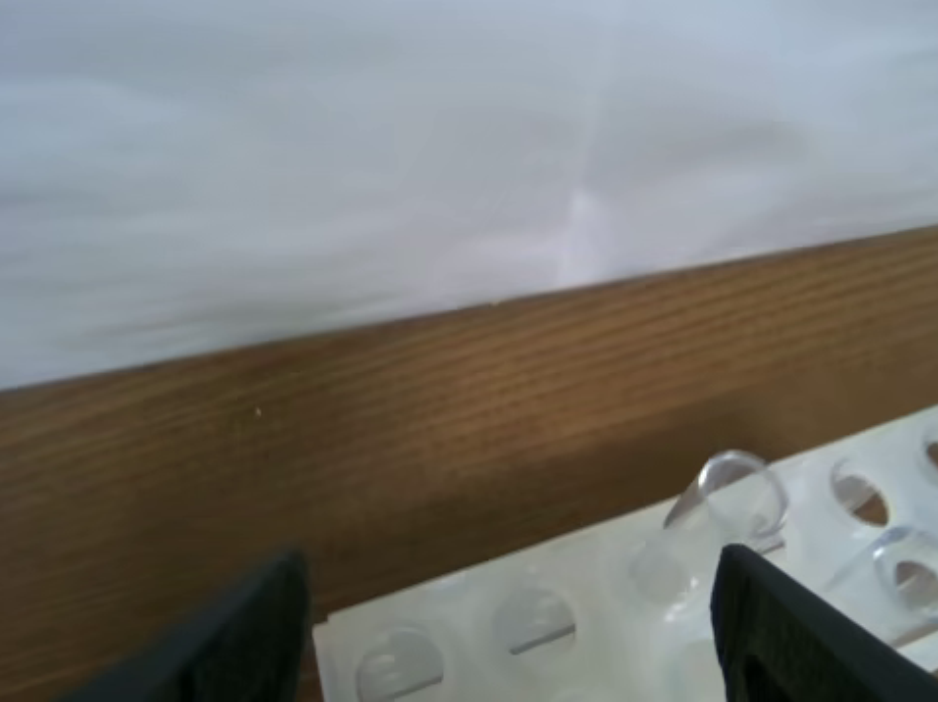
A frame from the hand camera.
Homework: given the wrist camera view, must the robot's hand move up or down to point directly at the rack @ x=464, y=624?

down

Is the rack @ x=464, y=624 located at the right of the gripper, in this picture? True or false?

false

